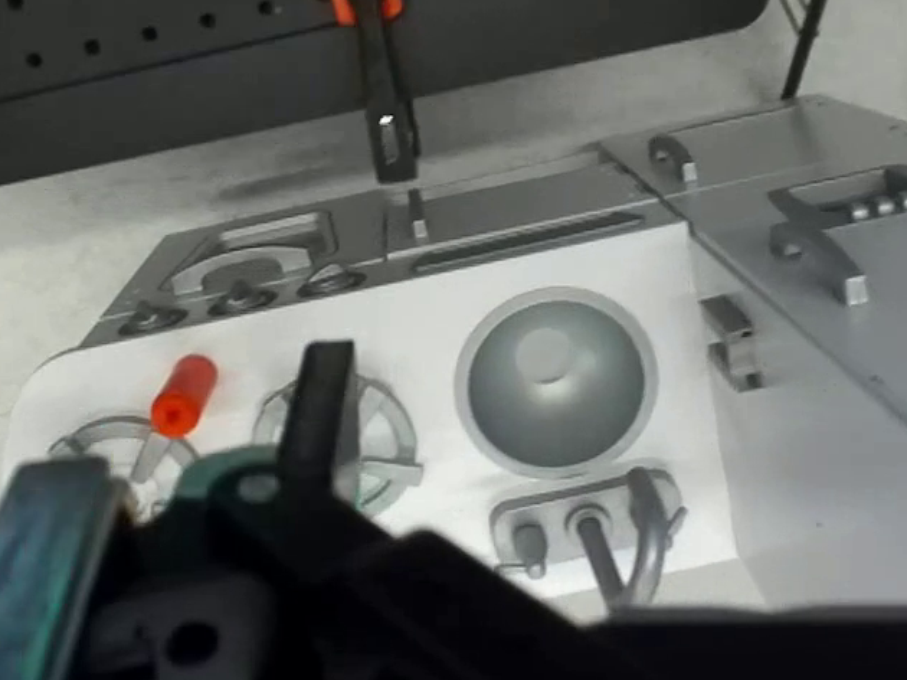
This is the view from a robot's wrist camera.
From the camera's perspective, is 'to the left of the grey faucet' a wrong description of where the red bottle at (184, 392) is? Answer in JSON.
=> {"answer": "no"}
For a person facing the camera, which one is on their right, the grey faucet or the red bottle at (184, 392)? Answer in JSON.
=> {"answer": "the red bottle"}
